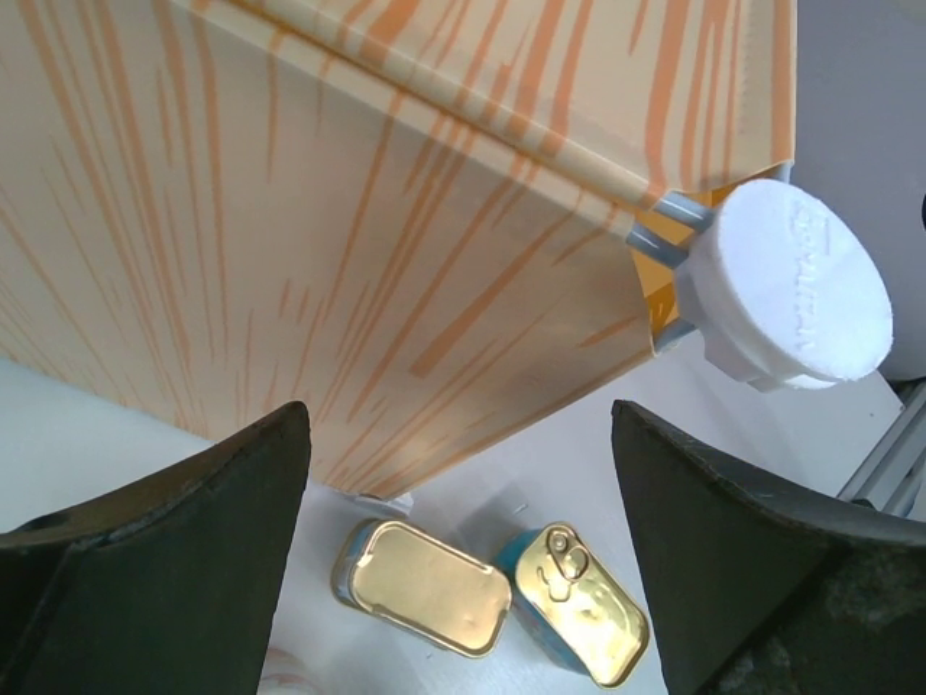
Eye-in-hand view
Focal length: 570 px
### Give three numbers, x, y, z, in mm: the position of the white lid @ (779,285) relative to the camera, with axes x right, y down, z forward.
51, -10, 91

